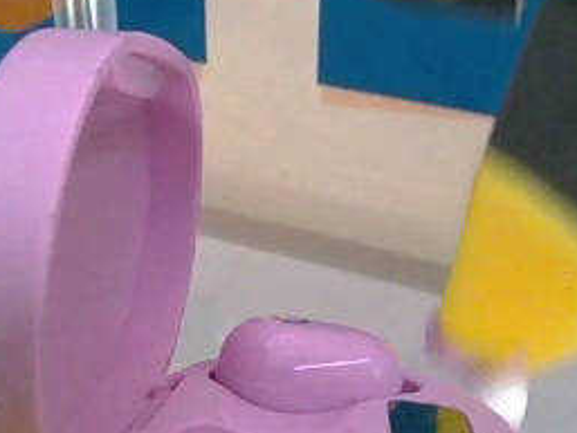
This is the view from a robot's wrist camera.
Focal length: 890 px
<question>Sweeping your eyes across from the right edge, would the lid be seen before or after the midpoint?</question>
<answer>after</answer>
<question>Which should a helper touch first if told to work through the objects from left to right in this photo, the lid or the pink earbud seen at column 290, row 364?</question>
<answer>the lid</answer>
